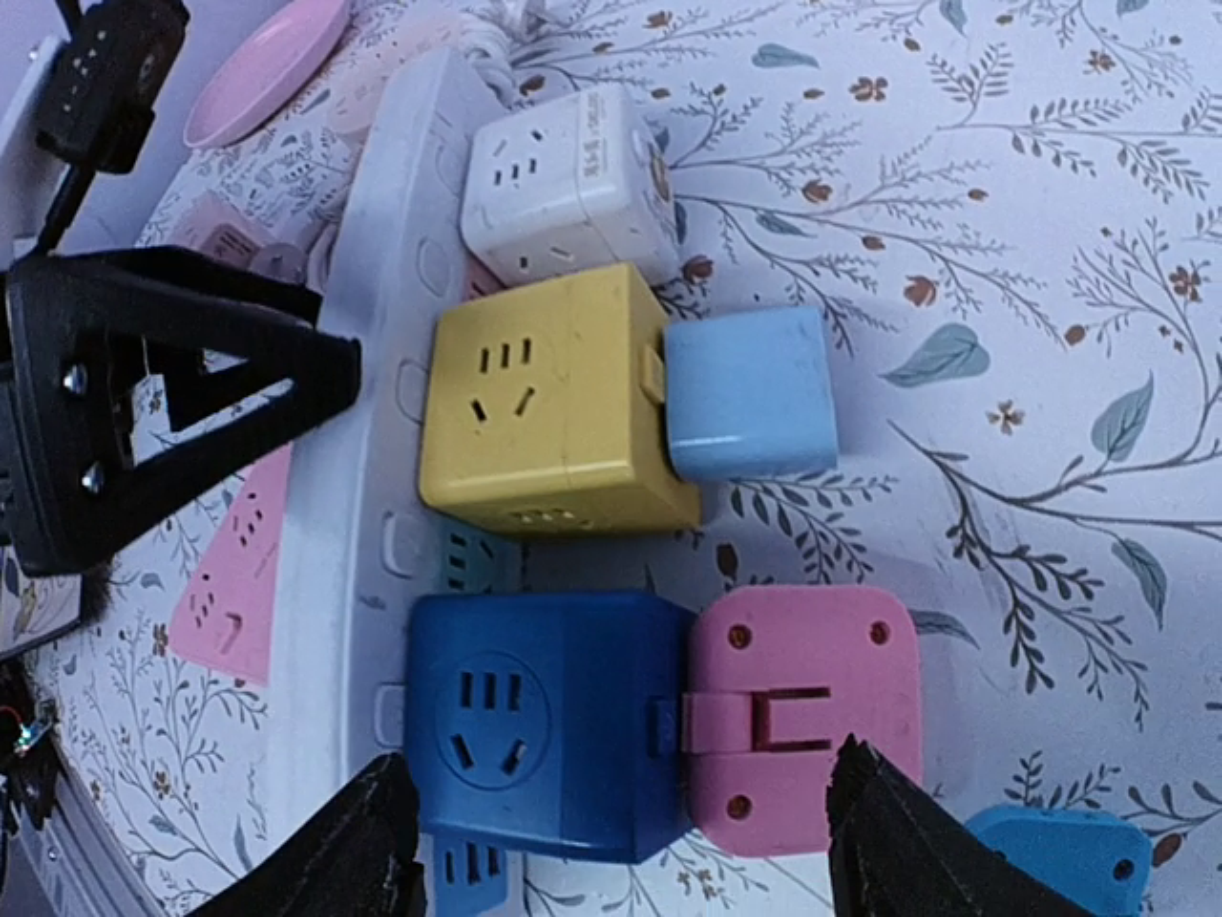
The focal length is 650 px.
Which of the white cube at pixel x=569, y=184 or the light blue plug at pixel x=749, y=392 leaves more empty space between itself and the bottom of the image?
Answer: the white cube
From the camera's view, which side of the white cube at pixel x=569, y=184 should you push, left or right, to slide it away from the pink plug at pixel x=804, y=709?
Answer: right
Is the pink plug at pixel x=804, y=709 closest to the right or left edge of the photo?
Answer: right
